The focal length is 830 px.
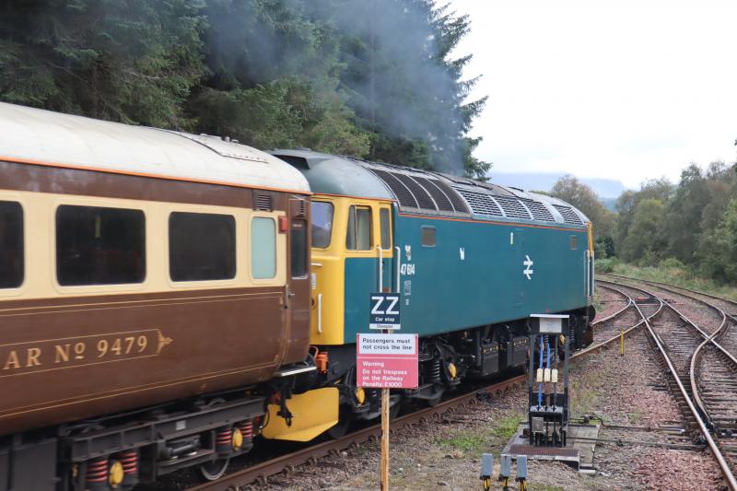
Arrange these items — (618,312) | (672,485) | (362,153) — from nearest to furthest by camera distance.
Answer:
(672,485) → (362,153) → (618,312)

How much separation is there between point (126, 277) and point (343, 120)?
16.2 metres

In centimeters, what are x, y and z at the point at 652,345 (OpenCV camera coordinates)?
(734, 259, 2133)

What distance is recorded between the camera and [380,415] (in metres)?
11.0

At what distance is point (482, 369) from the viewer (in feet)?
43.7

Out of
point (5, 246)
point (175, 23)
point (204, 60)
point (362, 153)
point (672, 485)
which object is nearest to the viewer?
point (5, 246)

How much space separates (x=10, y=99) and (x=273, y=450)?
16.8 feet

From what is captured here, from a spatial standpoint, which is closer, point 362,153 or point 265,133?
point 265,133

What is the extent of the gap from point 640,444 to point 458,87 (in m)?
19.8

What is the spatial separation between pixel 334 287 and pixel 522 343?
21.1 feet

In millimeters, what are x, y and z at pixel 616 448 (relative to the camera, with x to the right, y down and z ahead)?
(3129, 2554, 10406)

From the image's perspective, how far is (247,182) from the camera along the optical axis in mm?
7680

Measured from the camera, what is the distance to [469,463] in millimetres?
9578

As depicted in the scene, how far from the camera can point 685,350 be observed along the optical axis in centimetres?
2045

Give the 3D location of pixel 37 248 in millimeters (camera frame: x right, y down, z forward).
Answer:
(-2251, 19, 5613)

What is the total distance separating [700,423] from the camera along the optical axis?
11.5 m

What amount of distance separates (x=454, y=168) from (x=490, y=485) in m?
20.1

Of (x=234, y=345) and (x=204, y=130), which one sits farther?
(x=204, y=130)

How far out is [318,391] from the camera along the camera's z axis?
9.27 metres

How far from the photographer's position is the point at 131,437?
6.78 meters

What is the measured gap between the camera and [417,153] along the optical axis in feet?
85.1

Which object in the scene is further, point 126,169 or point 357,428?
point 357,428

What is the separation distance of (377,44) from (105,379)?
69.0 ft
